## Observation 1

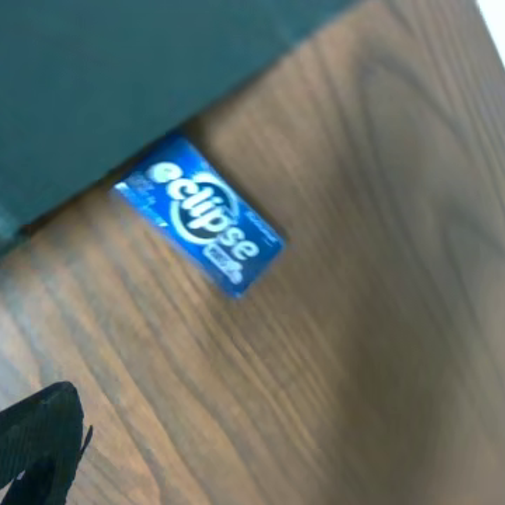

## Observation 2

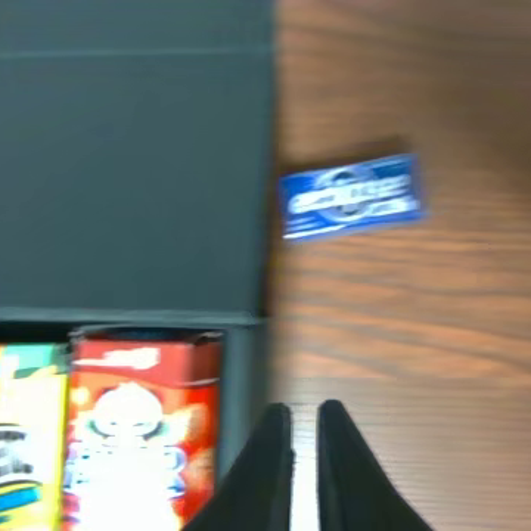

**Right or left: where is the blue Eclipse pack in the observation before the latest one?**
left

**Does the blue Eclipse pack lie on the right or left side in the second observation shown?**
right

